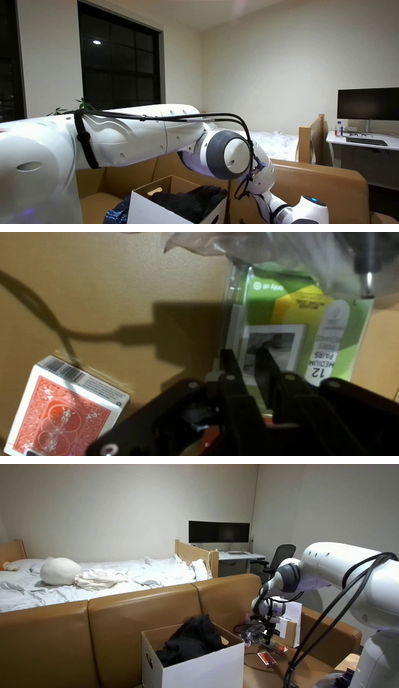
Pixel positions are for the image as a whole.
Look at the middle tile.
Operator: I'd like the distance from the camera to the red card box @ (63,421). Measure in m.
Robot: around 0.196 m
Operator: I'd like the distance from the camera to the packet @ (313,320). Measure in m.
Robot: around 0.166 m
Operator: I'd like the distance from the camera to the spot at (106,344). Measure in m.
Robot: around 0.199 m
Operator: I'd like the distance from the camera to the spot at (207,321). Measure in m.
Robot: around 0.186 m
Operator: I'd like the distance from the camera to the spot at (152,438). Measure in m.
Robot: around 0.089 m
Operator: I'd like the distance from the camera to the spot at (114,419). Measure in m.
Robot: around 0.192 m
